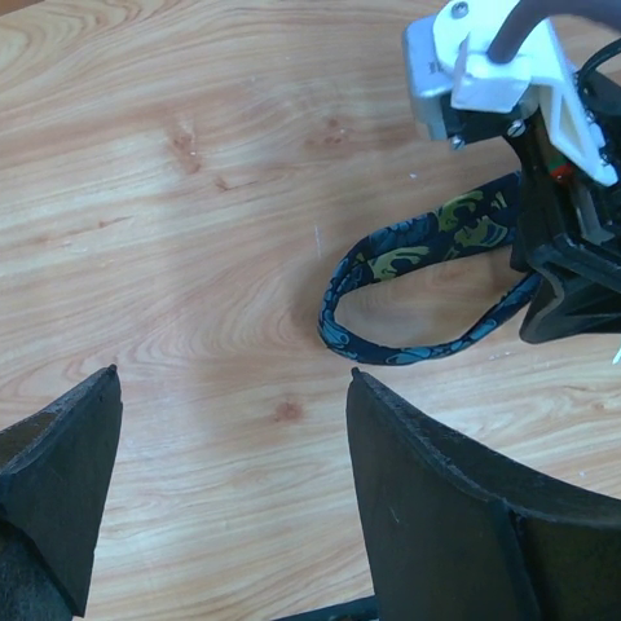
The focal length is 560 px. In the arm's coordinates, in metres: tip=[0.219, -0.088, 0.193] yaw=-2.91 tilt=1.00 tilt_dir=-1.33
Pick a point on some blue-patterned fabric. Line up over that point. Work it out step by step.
Blue-patterned fabric: pixel (467, 227)
Where the gripper would land: (235, 377)
Offset right in the picture ≈ 0.134 m
Offset up in the picture ≈ 0.090 m
Picture right, in the arm's axes = (cos(yaw), sin(yaw)) = (cos(-2.91), sin(-2.91)) = (-0.973, -0.230)
Picture up, in the arm's axes = (-sin(yaw), cos(yaw)) = (0.230, -0.973)
Move = offset right * picture right + offset up * picture up = 0.134 * (-0.973, -0.230) + 0.090 * (0.230, -0.973) = (-0.110, -0.118) m
Target = tip + move = (0.219, -0.088) + (-0.110, -0.118) = (0.109, -0.206) m
Distance to move = sqrt((-0.110)^2 + (-0.118)^2) = 0.161 m
Lined up before the move (within 0.02 m)? 0.161 >= 0.02, so no
